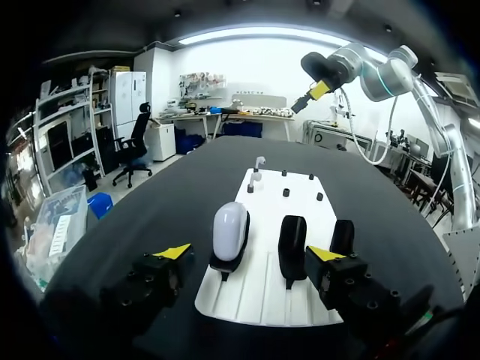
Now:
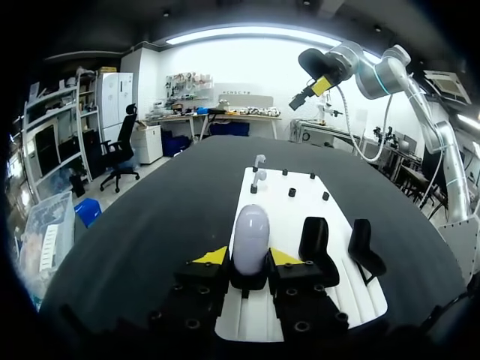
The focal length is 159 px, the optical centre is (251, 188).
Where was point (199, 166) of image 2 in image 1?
[205, 165]
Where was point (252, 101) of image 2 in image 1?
[265, 101]
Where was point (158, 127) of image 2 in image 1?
[172, 125]
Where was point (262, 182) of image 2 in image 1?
[258, 183]
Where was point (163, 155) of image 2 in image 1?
[177, 153]
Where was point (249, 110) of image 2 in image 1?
[262, 110]
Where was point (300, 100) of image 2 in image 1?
[302, 104]
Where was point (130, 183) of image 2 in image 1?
[142, 179]
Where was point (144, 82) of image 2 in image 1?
[157, 81]
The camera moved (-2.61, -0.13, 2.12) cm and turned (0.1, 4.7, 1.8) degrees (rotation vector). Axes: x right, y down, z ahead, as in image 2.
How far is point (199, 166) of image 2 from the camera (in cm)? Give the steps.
Match in image 1: (205, 165)
Lens distortion: small
Corrected for the turn = (205, 165) rotated by (-0.1, -4.7, -1.8) degrees = (190, 166)
Parallax in x = 190 - 199 = -9 px, too small to triangulate
Depth: about 35.0 cm
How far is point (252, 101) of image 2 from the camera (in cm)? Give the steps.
Match in image 1: (265, 101)
Lens distortion: too large to triangulate
Depth: about 268.5 cm
